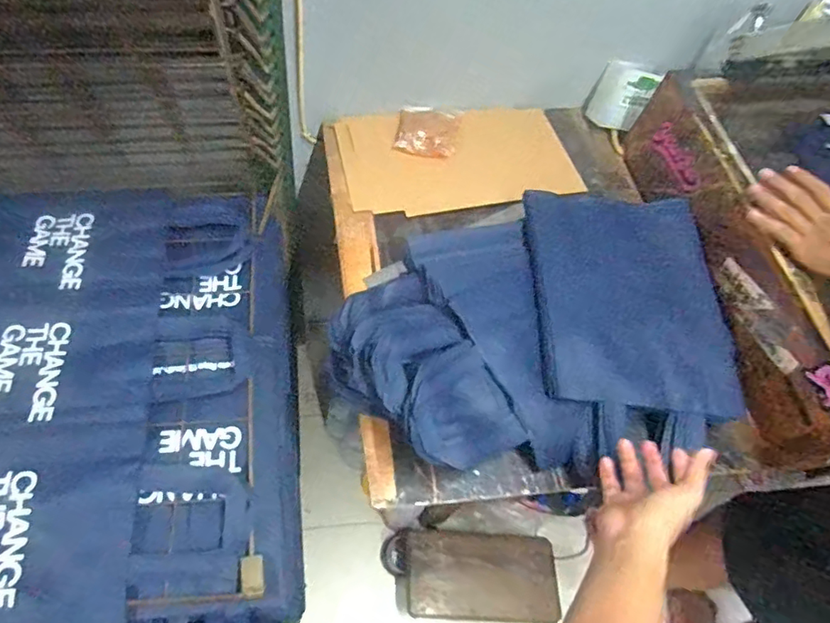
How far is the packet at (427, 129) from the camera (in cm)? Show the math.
Edges: (396, 129), (458, 139)
True span ≈ 11.2 cm
Span in the image = √((458 - 396)² + (139 - 129)²) = 63 px
Focal length ≈ 530 px
Depth = focal length · true span / span in the image = 530 · 11.2 / 63 = 94.2 cm
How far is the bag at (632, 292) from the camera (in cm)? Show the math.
Edges: (632, 203), (632, 406)
True span ≈ 28.8 cm
Span in the image = 406 - 203 = 203 px
Depth = focal length · true span / span in the image = 530 · 28.8 / 203 = 75.2 cm
